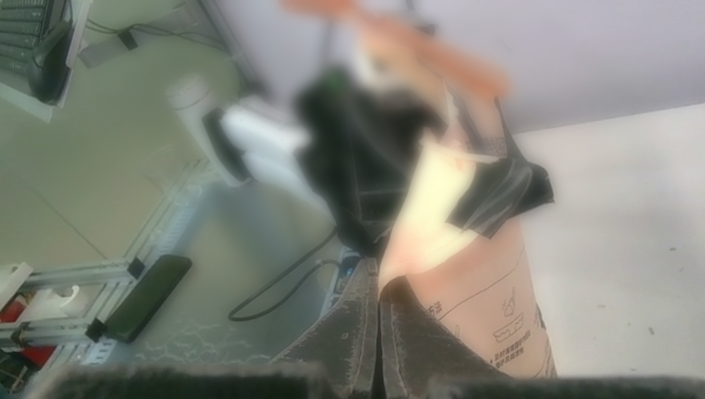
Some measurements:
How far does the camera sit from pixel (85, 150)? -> 44.6 inches.
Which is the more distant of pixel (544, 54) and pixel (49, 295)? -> Pixel (49, 295).
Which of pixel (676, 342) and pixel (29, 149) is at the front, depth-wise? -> Pixel (676, 342).
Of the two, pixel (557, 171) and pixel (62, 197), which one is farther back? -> Pixel (62, 197).
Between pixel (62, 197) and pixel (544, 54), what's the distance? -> 43.8 inches.
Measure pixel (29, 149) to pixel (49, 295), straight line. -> 17.2 inches.
